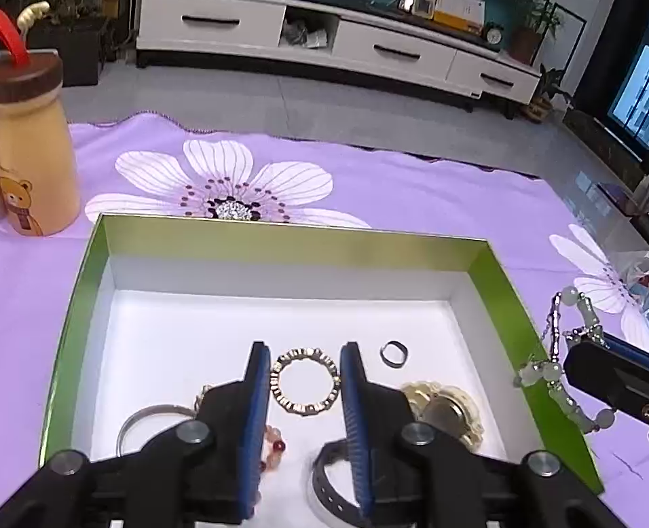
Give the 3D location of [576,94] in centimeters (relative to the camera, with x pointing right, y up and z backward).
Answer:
(179.6, 116.4, -238.0)

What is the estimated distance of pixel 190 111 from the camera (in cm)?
137.3

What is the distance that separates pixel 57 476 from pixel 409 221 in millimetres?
403

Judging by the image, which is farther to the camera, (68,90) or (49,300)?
(68,90)

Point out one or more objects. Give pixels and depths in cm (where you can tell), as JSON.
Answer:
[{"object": "green box", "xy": [69, 332], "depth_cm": 17.2}, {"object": "stiff beaded ring", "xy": [304, 391]}]

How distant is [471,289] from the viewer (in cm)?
32.1

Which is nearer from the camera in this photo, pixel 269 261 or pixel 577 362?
pixel 577 362

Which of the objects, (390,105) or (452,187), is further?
(390,105)

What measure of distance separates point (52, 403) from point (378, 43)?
188.5cm

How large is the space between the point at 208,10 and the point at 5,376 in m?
1.644

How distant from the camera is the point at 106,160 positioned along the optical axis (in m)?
0.375

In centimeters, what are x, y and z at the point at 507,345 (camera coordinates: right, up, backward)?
(13.1, -5.9, -27.4)

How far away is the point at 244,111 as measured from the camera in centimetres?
145.2

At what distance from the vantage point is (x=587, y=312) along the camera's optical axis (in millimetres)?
140

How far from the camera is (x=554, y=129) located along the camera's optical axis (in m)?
2.401

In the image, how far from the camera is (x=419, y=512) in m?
0.068

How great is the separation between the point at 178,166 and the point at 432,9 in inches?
78.74

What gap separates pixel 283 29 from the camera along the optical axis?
1.592 m
